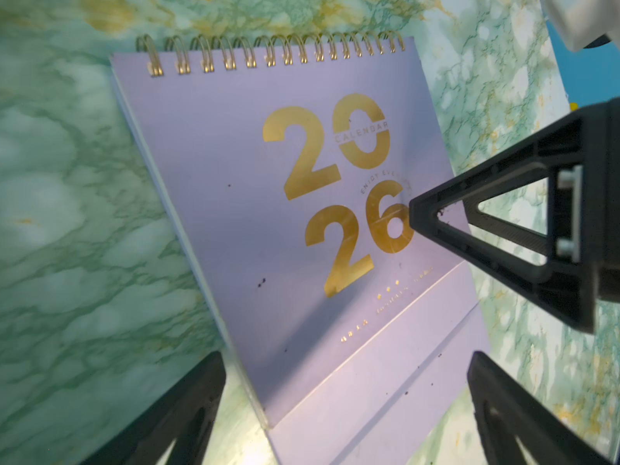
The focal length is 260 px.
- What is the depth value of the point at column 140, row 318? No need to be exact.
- 10 cm
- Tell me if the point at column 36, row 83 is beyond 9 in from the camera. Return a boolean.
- false
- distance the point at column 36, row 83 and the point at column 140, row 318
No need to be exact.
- 8 cm
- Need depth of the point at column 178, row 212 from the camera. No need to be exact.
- 10 cm
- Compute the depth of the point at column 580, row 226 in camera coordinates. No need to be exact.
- 7 cm
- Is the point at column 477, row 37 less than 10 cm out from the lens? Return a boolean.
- false
